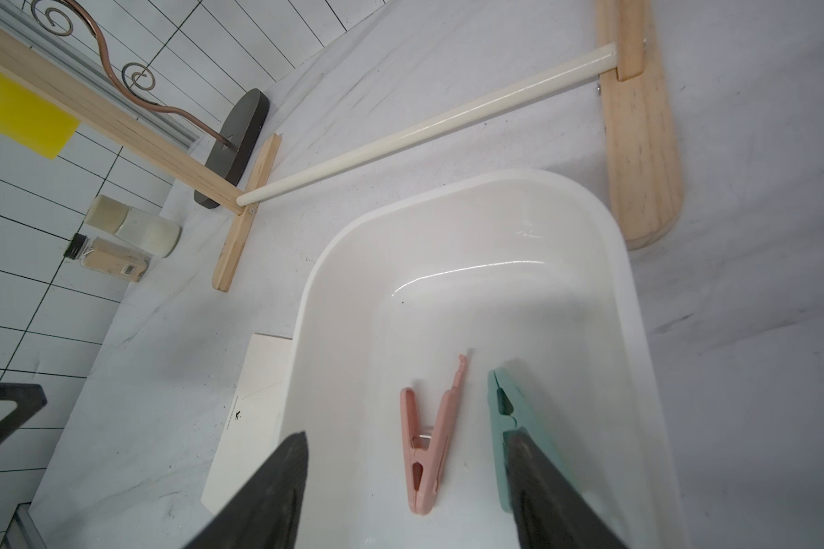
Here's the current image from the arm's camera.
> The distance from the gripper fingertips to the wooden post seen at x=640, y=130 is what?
That's about 189 mm.
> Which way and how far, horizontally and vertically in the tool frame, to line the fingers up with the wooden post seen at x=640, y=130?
Move 124 mm right and 79 mm up.
